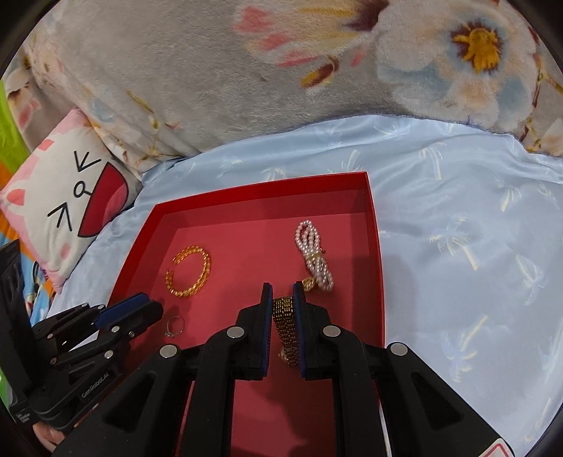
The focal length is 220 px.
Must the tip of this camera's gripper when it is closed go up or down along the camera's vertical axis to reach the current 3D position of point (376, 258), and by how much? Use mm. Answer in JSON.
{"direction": "up", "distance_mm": 23}

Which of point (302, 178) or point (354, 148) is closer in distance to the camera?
point (302, 178)

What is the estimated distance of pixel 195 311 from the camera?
0.189 meters

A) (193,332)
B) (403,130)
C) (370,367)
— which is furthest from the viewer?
(403,130)

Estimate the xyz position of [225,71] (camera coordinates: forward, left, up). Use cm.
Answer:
(21.4, 7.4, 21.2)

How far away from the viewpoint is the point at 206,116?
29.0 centimetres

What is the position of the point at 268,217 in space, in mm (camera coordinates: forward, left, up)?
(225, 15, 20)

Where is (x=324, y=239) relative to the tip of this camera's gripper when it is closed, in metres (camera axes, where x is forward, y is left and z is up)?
(0.065, -0.036, 0.034)

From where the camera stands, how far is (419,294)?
13.9 cm

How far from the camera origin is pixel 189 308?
19.4 centimetres

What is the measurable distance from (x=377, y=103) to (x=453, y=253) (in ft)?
0.634

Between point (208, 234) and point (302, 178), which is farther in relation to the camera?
point (208, 234)

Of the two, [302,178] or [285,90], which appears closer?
[302,178]

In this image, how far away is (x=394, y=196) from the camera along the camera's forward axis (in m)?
0.179

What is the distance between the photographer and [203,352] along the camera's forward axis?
6.3cm

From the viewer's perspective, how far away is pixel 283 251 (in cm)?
20.0

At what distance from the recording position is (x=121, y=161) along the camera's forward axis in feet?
1.387

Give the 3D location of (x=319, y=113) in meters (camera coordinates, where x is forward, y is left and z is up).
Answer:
(0.253, -0.049, 0.163)

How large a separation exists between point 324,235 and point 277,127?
0.626ft

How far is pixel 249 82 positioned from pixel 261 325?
0.911ft

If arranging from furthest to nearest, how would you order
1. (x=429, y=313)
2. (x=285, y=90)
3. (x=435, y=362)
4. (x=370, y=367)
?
1. (x=285, y=90)
2. (x=429, y=313)
3. (x=435, y=362)
4. (x=370, y=367)

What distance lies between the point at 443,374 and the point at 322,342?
0.116 m

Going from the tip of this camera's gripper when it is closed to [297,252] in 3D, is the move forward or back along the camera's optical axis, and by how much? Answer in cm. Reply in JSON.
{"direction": "forward", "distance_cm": 6.5}

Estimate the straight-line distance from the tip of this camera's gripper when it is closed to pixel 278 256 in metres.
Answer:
0.072

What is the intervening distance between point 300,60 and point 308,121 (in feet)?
0.307

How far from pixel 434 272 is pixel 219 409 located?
0.171 metres

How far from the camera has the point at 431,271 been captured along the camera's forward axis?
0.470 feet
